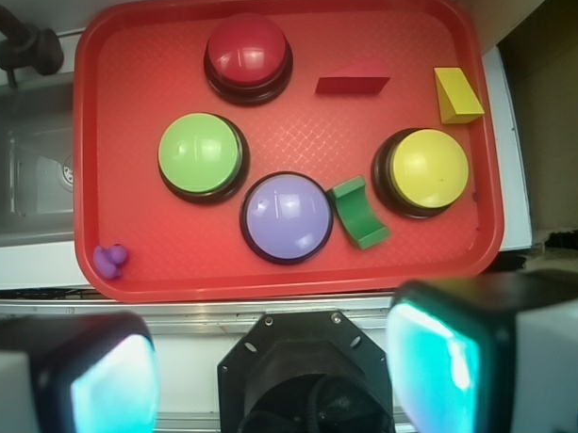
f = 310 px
What is the depth value of the spot at x=367, y=333, in mm? Answer in JSON.
Answer: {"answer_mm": 296}
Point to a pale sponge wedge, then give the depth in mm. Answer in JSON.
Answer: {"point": null, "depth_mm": null}
Can you see the red button? Answer in JSON.
Answer: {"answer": true}
Camera distance of the spot at x=431, y=10, in mm? Answer in JSON.
Answer: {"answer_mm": 326}
